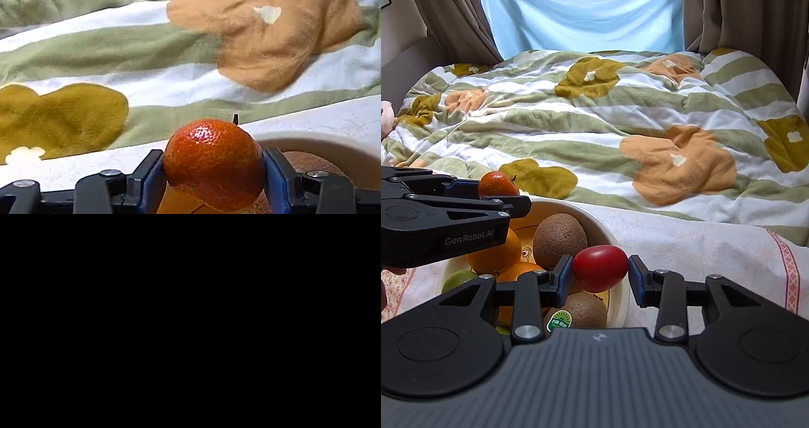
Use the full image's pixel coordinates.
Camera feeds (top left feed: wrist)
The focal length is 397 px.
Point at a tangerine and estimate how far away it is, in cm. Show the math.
Position in the image: (214, 165)
Edge pixels: (198, 199), (236, 125)
Apparent size = √((236 − 198)² + (199 − 125)²) = 83 px
Actual size ≈ 2.9 cm
Distance = focal length × actual size / apparent size = 397 × 2.9 / 83 = 13.9 cm
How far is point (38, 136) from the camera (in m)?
0.47
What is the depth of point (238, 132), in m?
0.14
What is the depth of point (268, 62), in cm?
51.7
